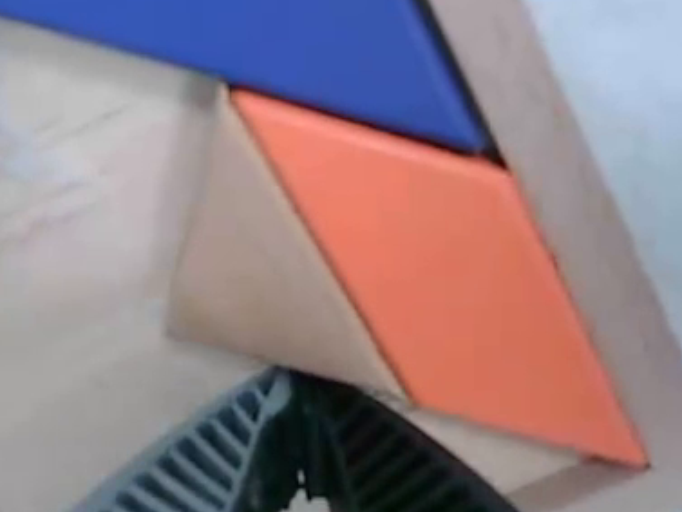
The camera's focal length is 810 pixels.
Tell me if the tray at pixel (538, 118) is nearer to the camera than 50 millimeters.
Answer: no
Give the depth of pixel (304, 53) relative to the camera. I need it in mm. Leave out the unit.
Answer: 92
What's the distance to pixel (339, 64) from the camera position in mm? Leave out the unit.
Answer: 92
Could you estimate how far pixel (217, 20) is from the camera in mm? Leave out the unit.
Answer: 91
